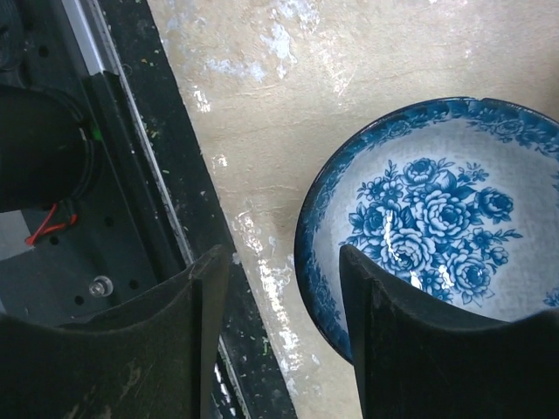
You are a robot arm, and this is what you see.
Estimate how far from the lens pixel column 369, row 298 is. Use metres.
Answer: Approximately 0.091 m.
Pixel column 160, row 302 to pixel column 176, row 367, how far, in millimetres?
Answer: Around 16 mm, point to point.
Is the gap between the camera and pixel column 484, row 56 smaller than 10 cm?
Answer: Nope
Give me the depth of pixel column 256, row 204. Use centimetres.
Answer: It's about 19.7 cm away.
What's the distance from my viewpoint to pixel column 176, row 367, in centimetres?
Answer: Maybe 7.6 cm.
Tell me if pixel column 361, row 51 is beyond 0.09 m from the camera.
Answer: Yep
